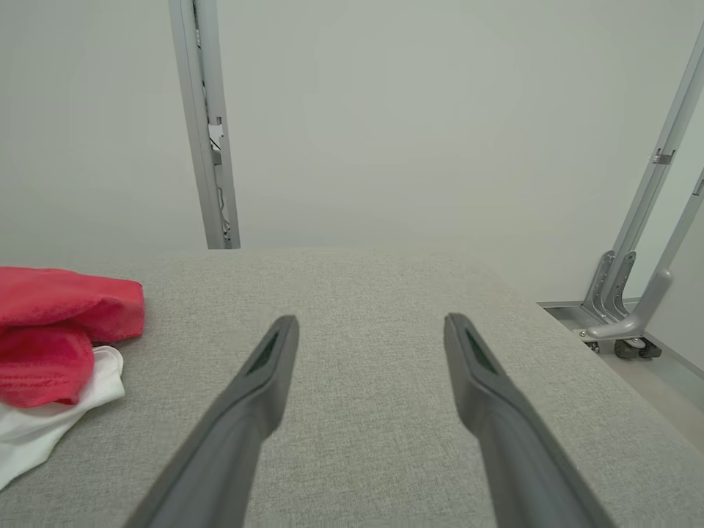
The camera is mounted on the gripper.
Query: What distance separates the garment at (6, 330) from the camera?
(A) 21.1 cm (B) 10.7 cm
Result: A
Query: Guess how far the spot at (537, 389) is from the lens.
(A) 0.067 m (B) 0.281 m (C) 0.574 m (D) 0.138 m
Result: B
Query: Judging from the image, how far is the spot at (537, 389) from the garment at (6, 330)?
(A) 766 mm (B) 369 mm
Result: B
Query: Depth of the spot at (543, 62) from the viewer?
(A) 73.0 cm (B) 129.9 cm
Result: A
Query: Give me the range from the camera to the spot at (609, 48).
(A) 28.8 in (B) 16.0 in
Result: A
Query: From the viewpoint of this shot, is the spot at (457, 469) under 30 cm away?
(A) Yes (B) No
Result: A
